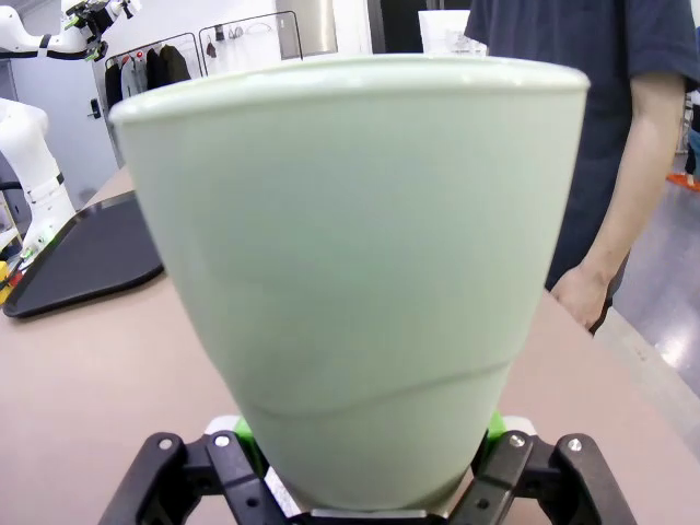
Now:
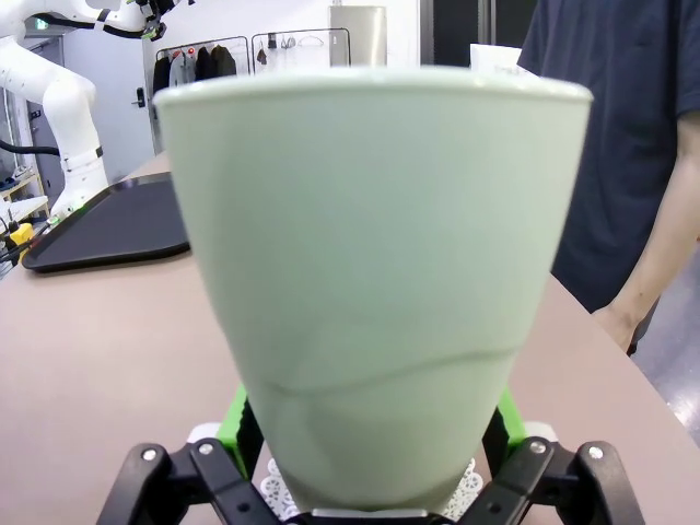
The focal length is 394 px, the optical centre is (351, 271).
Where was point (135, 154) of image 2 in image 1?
[97, 167]
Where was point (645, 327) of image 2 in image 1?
[619, 281]
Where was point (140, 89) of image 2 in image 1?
[94, 100]
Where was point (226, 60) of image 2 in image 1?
[176, 59]
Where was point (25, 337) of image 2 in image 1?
[23, 387]
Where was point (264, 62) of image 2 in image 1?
[213, 55]
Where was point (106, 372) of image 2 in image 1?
[105, 412]
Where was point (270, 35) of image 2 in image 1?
[217, 27]
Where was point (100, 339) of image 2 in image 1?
[93, 380]
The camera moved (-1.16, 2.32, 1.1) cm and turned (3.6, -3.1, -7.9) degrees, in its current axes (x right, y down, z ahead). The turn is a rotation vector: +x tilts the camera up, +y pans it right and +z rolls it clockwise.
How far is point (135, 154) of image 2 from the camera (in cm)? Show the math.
In image 1: (97, 167)
Lens distortion: too large to triangulate
Depth by eye ≈ 362.7 cm
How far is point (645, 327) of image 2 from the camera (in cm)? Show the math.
In image 1: (619, 281)
Lens distortion: too large to triangulate
Depth by eye ≈ 49.9 cm
